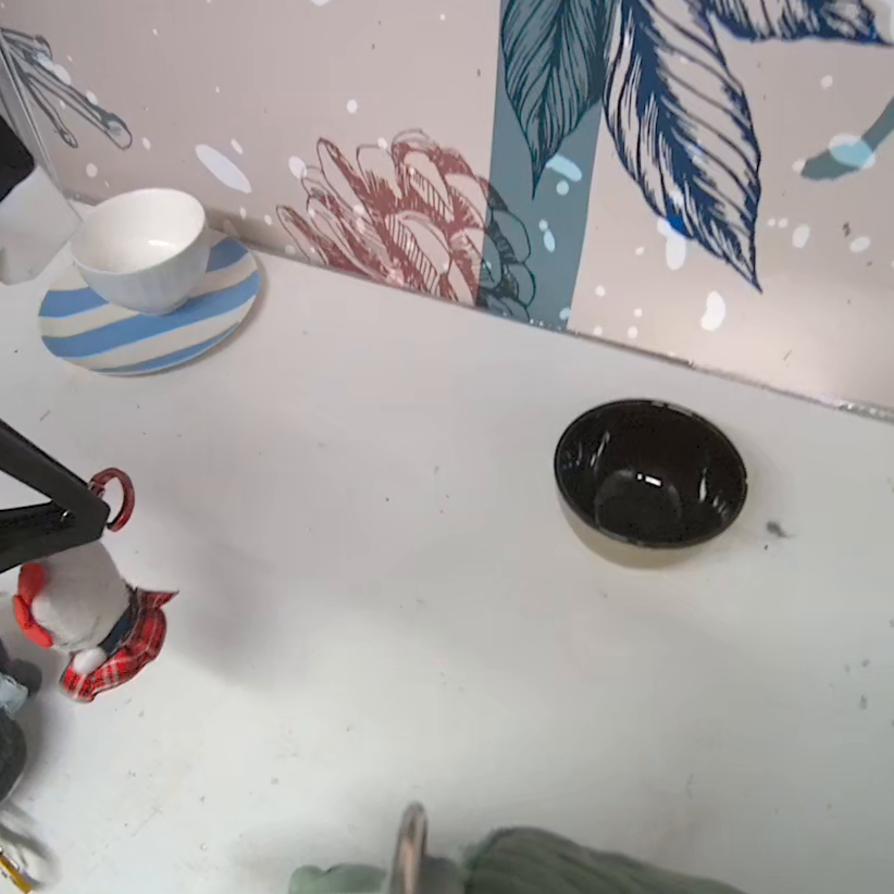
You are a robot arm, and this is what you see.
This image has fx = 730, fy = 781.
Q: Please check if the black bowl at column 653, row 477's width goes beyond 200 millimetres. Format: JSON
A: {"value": false}
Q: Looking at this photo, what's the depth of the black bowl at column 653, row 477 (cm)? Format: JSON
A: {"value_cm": 48.2}
